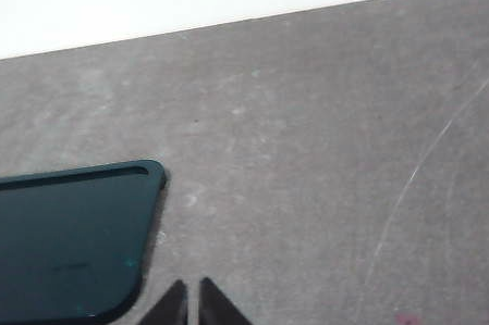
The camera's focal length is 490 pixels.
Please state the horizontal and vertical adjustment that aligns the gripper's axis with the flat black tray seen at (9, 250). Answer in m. Move 0.128 metres left and 0.101 metres down.
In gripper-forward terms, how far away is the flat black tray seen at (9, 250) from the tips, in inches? Estimated 7.9 inches.
